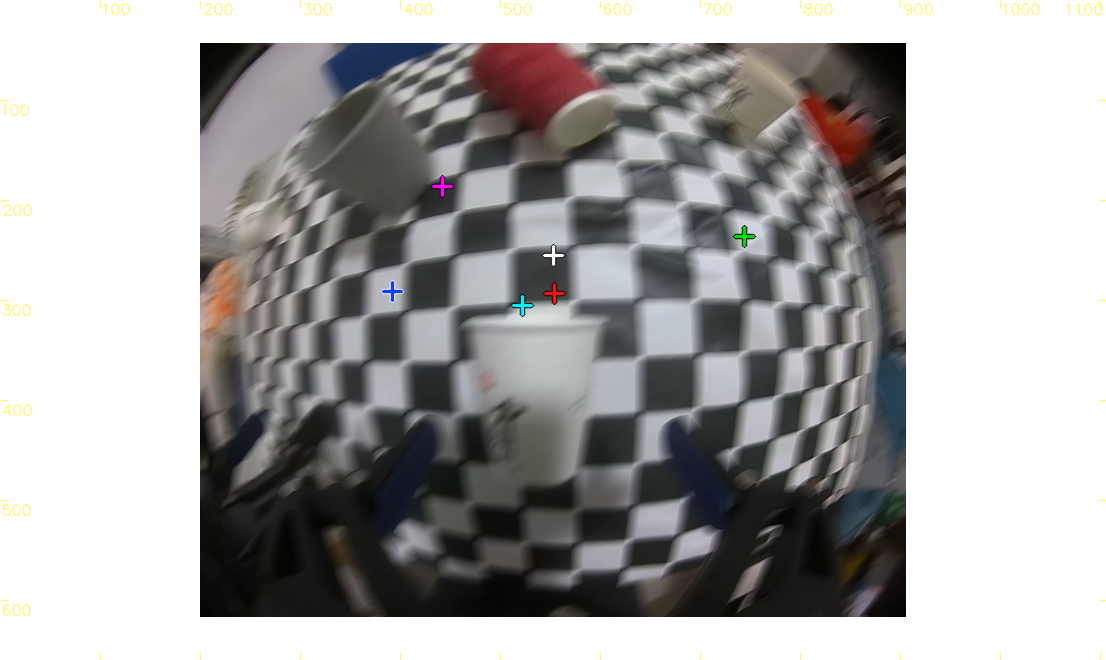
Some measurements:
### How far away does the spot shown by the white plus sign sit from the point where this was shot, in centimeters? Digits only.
17.9

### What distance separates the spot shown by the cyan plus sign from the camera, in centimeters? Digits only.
18.1

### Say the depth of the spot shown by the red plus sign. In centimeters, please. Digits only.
18.0

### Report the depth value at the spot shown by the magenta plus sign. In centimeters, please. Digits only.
18.4

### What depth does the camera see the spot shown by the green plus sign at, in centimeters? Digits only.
16.9

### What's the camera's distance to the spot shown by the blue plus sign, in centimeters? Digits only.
18.8

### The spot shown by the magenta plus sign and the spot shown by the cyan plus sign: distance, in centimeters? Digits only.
12.4

